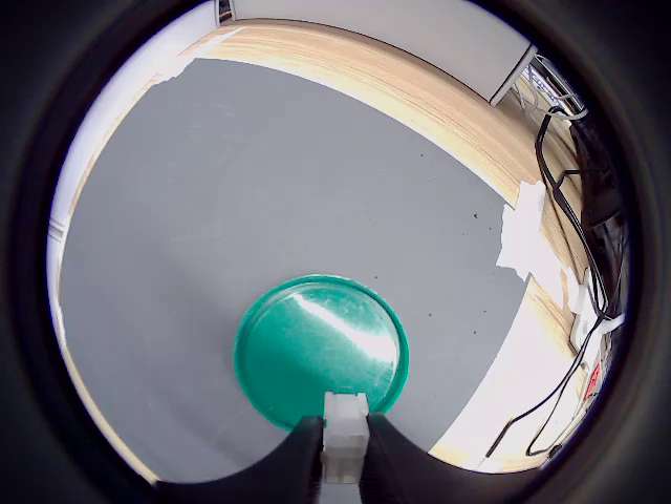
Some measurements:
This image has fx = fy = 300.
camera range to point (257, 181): 155 millimetres
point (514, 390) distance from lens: 140 millimetres
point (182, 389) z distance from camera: 131 millimetres
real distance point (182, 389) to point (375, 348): 115 millimetres
